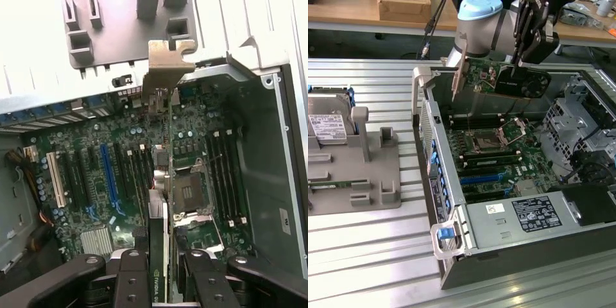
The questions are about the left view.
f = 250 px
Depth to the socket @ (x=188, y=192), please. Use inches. approximately 15.9in
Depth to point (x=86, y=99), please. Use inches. approximately 10.9in
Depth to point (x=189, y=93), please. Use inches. approximately 15.6in
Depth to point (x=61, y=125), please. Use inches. approximately 15.2in
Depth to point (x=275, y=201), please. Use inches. approximately 12.6in
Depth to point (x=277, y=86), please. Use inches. approximately 10.1in
